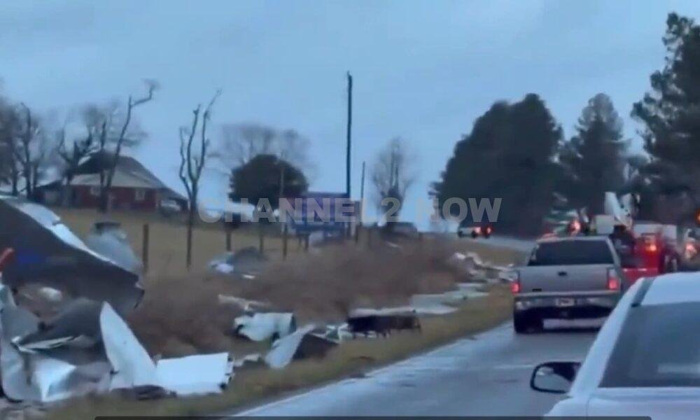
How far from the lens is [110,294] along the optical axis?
952 inches

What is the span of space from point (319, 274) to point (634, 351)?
103ft

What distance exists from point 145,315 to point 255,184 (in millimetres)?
49722

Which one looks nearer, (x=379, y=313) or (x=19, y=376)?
(x=19, y=376)

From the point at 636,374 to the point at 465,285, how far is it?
4738cm

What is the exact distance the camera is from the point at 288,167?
7662 centimetres

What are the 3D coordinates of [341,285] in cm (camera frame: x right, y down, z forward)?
(-19, 181, 3866)

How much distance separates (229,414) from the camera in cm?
1748

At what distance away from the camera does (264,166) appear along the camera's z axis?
7612 cm

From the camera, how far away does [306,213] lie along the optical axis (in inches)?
1932

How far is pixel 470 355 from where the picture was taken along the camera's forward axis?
25672 mm

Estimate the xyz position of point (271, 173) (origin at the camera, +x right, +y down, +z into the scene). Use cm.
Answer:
(-364, -168, 7569)

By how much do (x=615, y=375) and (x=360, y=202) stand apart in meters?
50.6

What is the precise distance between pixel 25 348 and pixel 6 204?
134 inches

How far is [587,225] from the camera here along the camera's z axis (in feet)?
175

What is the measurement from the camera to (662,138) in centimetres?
7619

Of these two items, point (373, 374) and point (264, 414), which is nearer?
point (264, 414)

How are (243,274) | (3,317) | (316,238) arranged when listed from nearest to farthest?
1. (3,317)
2. (243,274)
3. (316,238)

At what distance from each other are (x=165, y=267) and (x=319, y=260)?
9.67 meters

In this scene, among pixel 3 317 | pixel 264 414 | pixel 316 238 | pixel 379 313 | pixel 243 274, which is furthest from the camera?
pixel 316 238

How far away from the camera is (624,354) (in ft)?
22.6

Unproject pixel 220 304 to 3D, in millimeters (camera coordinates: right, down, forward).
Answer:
(-2337, 1704, 29391)

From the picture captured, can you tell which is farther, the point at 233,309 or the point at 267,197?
the point at 267,197
